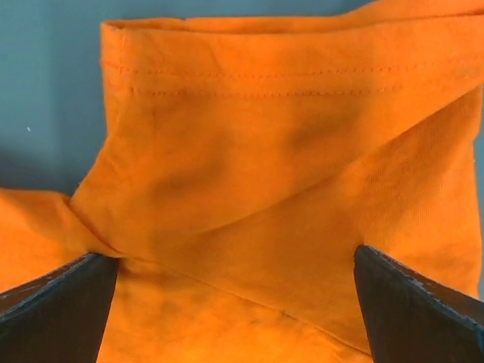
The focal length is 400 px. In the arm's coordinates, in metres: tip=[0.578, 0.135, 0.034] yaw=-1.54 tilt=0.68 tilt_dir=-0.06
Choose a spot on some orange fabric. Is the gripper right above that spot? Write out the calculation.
Orange fabric: at (275, 145)
Going straight down, the gripper lands at: (234, 254)
Error right in the image ≈ 0.012 m
Error up in the image ≈ 0.041 m
Image right, in the arm's axes = (cos(yaw), sin(yaw)) = (cos(-1.54), sin(-1.54)) = (0.031, -1.000)
Image up, in the arm's axes = (-sin(yaw), cos(yaw)) = (1.000, 0.031)
Move = error right × image right + error up × image up = 0.012 × (0.031, -1.000) + 0.041 × (1.000, 0.031) = (0.041, -0.011) m
New position = tip + move = (0.578, 0.135) + (0.041, -0.011) = (0.619, 0.124) m
Length of the move = √(0.041² + (-0.011)²) = 0.042 m
Lined up (within 0.02 m)? 0.042 ≥ 0.02, so no
